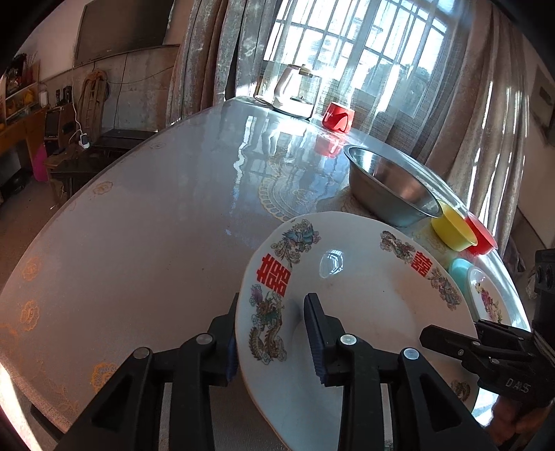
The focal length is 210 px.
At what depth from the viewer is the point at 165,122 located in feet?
3.35

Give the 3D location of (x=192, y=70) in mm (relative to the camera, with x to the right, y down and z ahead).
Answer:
(-437, -902, 776)

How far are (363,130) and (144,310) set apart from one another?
1157 mm

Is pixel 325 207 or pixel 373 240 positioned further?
pixel 325 207

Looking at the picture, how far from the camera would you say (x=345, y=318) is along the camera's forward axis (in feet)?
0.45

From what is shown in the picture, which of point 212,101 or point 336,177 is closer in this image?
point 336,177

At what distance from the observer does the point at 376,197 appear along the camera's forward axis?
23.8 cm

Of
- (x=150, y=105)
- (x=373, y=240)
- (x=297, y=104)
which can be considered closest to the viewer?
(x=373, y=240)

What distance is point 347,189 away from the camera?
0.30 meters

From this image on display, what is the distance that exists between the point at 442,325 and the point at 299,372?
136mm

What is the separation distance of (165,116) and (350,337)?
4.877 ft

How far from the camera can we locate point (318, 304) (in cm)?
10.5

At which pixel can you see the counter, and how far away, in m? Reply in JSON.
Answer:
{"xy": [146, 243], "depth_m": 0.147}

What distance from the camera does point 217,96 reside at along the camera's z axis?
0.81 metres

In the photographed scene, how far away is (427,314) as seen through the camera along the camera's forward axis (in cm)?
14.4

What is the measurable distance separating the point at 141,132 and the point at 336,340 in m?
1.54

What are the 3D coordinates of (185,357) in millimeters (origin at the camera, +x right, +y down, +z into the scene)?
(-33, 41, 64)

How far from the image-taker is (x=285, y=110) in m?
0.56

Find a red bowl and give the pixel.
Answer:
[482,236]
